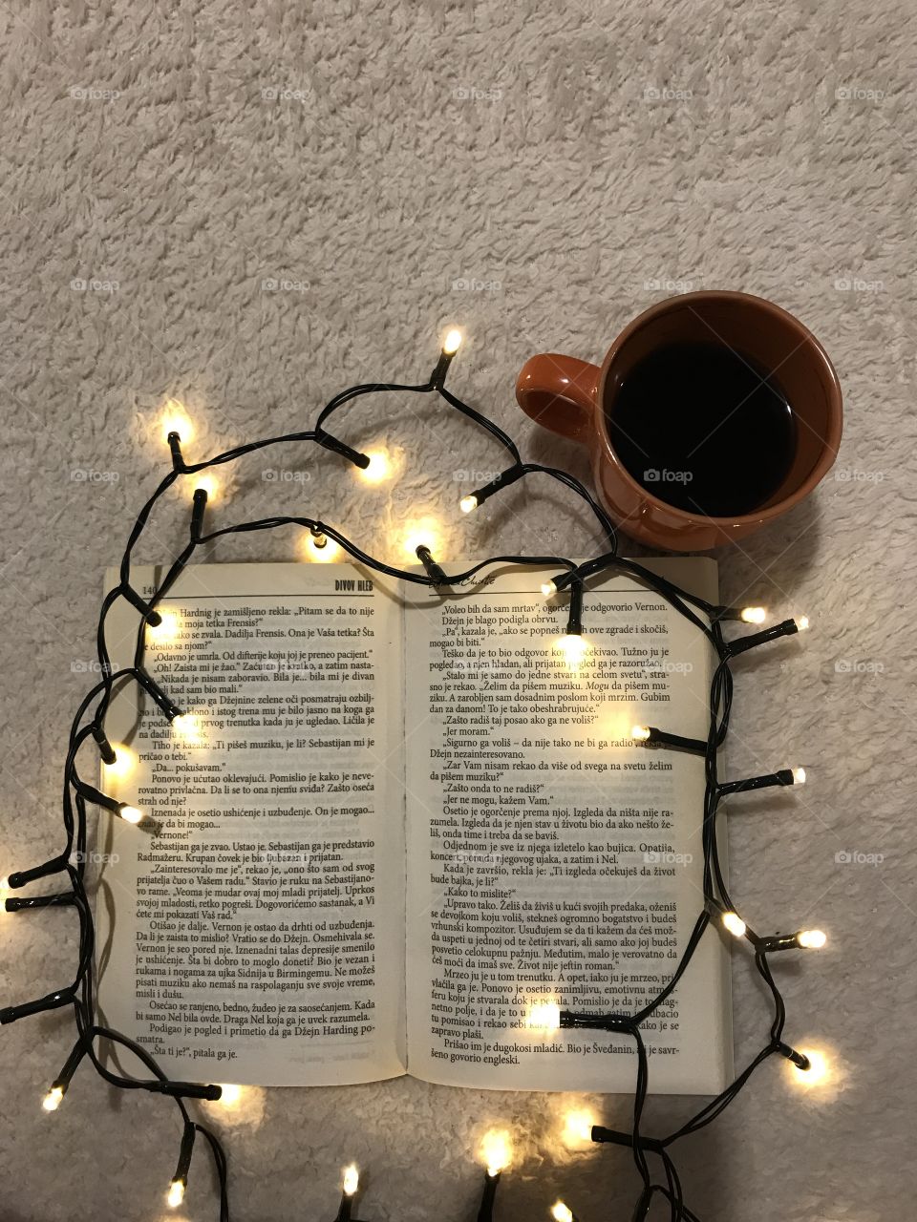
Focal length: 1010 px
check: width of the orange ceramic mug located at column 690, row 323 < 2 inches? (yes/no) no
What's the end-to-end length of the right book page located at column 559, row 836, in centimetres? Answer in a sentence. Along its longest axis, the right book page located at column 559, row 836 measures 20.0 centimetres.
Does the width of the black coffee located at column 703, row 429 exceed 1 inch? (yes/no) yes
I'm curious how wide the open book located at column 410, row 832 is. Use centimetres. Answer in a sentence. The open book located at column 410, row 832 is roughly 23.2 centimetres across.
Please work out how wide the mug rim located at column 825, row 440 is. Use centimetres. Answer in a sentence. To fit around the mug rim located at column 825, row 440, the fingers should spread 8.5 centimetres.
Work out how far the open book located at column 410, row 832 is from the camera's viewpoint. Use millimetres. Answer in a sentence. The open book located at column 410, row 832 has a depth from the camera of 393 millimetres.
